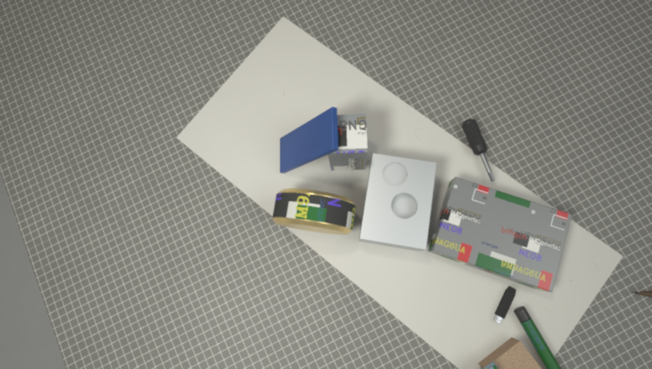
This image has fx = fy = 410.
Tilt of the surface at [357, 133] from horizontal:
0 deg
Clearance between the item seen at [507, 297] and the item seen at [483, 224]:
0.6 centimeters
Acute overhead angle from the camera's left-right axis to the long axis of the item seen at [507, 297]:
61 deg
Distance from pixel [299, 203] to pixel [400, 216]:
11.5 centimeters
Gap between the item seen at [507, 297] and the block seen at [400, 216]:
10.0 centimeters
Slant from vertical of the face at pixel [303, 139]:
36 deg
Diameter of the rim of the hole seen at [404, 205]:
2.8 centimeters
